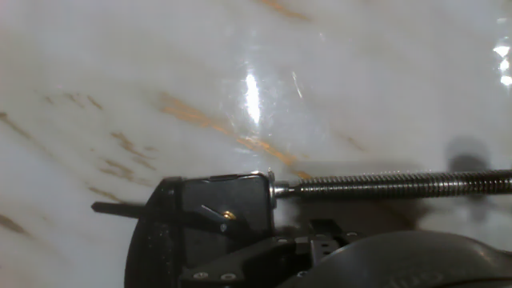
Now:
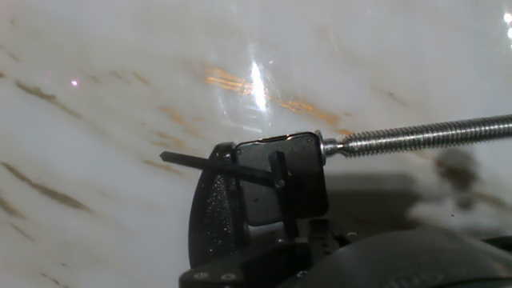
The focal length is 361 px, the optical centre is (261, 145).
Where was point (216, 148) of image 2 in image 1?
[162, 183]
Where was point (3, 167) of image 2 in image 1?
out of view
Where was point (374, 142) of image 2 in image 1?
[326, 189]
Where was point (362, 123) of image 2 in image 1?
[319, 167]
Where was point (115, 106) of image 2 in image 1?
[66, 128]
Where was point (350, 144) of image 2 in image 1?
[302, 189]
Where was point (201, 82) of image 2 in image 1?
[156, 111]
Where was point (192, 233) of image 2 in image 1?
[130, 269]
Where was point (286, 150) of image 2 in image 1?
[233, 190]
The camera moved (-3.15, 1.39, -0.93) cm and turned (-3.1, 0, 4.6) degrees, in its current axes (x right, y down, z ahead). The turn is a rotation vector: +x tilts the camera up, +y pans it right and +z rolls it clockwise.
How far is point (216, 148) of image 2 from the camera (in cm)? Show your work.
In image 1: (162, 183)
Lens distortion: small
Without the rotation = (162, 183) rotated by (3.1, 0, -4.6) degrees = (165, 171)
Disparity in x = 165 - 216 = -51 px
Pixels from centre = 165 - 261 = -96 px
Depth = (focal length * move right - pixels from centre * move ahead) / disparity = (361 * (-3.15) - (-96) * (-0.93)) / (-51) = (-1137.15 - 89.28) / (-51) = -1226.43 / (-51) = 24.0 cm
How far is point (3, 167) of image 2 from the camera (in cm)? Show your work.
In image 1: out of view, so can't triangulate
Depth by eye ~ 26.2 cm
